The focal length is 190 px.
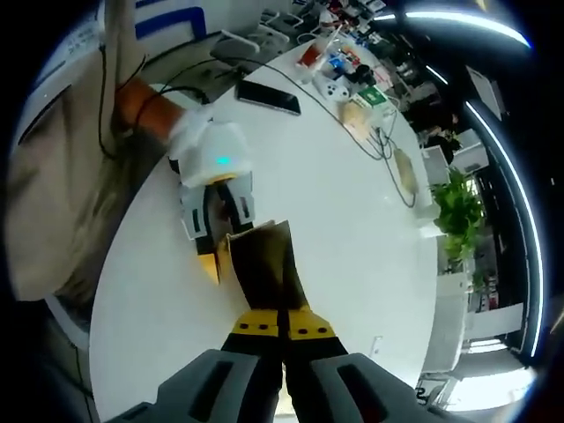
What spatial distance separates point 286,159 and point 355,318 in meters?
0.368

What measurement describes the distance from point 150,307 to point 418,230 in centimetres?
89.3

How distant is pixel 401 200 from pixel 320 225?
0.466 metres

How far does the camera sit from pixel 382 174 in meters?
0.583

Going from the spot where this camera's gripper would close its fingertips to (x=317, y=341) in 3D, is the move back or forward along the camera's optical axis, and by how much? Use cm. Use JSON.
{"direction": "back", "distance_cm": 5.6}

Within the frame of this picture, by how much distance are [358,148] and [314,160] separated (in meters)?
0.231

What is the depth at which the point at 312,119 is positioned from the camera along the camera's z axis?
44.6cm

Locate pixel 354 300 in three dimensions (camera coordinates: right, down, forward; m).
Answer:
(0.141, 0.183, 0.362)

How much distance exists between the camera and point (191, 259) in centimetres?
22.1

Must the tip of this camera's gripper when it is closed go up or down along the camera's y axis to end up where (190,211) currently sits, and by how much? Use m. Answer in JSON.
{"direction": "up", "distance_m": 0.061}

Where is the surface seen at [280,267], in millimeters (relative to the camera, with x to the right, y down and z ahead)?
(-6, 33, 119)

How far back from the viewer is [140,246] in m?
0.185

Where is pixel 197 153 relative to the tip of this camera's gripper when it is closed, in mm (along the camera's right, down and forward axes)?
(-89, -109, 12)

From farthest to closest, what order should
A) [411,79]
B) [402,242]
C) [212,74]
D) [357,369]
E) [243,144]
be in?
[411,79], [212,74], [402,242], [243,144], [357,369]

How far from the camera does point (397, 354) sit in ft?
1.365

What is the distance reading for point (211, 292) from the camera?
0.733ft

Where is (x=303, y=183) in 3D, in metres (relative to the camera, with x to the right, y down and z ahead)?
(0.027, -0.065, 0.363)

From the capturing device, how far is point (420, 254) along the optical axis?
2.106 feet

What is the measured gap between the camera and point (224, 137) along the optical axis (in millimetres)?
148

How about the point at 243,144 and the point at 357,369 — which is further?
the point at 243,144

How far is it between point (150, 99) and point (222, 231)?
257mm

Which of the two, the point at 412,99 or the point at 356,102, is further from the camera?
the point at 412,99

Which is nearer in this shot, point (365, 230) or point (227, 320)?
point (227, 320)

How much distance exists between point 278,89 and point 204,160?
37.7 centimetres

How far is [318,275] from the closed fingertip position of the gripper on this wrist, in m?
0.211

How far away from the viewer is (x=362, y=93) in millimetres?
518

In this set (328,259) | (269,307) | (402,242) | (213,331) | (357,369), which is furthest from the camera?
(402,242)
